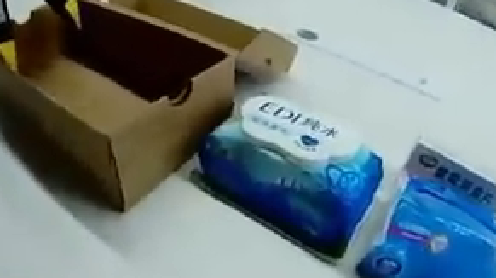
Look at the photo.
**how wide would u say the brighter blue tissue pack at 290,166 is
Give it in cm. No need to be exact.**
14 cm.

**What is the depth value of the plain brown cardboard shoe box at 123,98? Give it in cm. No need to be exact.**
42 cm.

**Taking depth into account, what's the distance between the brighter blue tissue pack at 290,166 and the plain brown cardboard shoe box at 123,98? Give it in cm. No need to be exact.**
23 cm.

